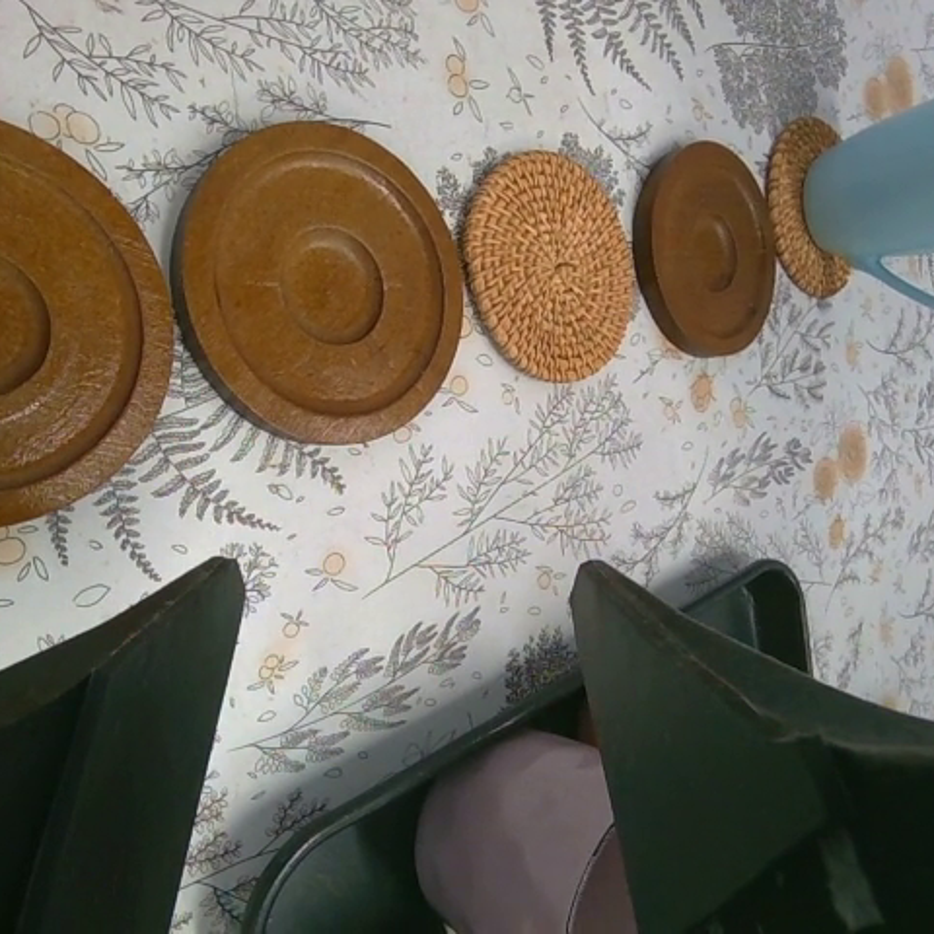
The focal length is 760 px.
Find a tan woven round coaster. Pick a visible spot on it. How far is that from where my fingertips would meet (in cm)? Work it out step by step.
Where the fingertips would meet: pixel (404, 573), depth ≈ 14.9 cm
Tan woven round coaster: pixel (545, 248), depth ≈ 32.3 cm
Forward = object depth - fingertip depth = 32.3 - 14.9 = 17.4 cm
Right of the fingertips ≈ 5.6 cm
Down from the fingertips ≈ -11.7 cm
Distance = sqrt(forward^2 + right^2 + down^2) = sqrt(17.4^2 + 5.6^2 + (-11.7)^2) = 21.7 cm
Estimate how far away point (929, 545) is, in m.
0.581
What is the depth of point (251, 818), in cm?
25.8
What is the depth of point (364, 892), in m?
0.281
